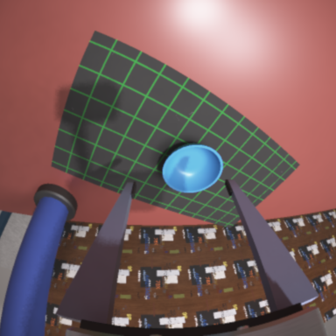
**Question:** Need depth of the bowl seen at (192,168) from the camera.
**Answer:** That's 285 millimetres.

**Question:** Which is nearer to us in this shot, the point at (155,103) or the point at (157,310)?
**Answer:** The point at (155,103) is nearer.

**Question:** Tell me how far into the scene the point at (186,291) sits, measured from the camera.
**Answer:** That's 551 millimetres.

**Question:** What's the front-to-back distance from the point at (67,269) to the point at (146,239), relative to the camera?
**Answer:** About 156 millimetres further away.

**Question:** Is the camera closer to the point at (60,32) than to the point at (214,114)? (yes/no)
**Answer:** Yes.

